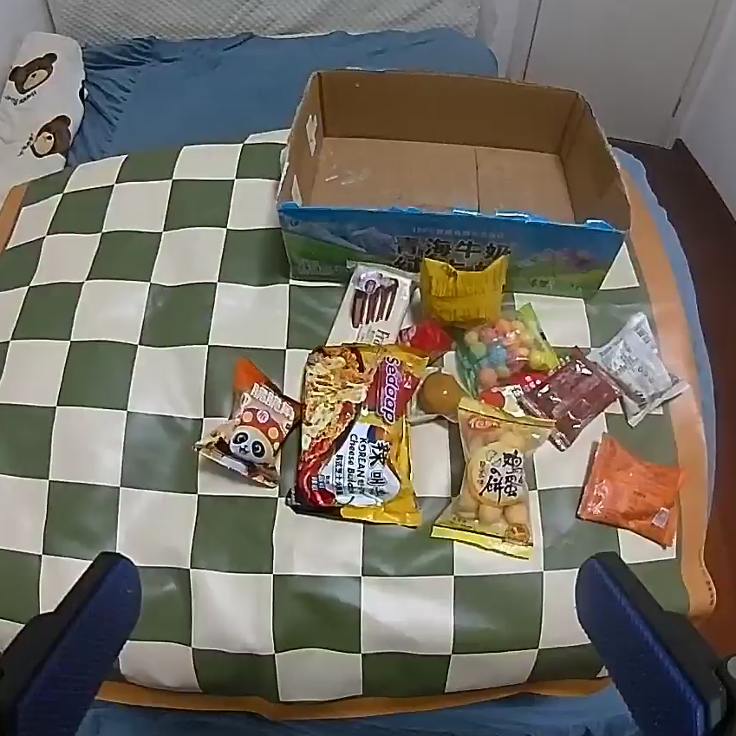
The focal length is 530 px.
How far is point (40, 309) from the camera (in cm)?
49.6
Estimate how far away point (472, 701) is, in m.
0.461
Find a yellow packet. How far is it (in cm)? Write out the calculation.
Location: (489, 513)
Edges: (480, 546), (509, 414)
Size in pixels = √((509 - 480)² + (546 - 414)²) = 135 px
True size ≈ 11.8 cm
Depth = focal length × true size / size in pixels = 530 × 11.8 / 135 = 46.3 cm
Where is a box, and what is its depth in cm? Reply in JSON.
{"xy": [402, 169], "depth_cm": 59.5}
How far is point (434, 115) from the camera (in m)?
0.576
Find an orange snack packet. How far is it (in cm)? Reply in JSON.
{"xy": [634, 493], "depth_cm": 42.3}
